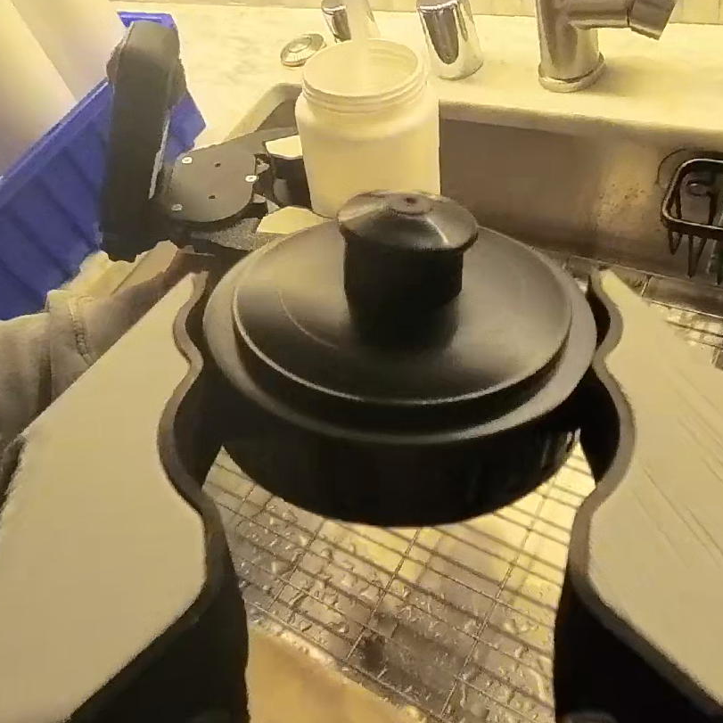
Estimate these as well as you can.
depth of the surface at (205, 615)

The surface at (205, 615) sits 7.1 centimeters from the camera.

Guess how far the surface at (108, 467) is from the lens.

Seen from the camera, the surface at (108, 467) lies at a depth of 8.9 centimeters.

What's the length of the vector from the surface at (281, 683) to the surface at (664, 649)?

The surface at (281, 683) and the surface at (664, 649) are 33.0 centimeters apart.

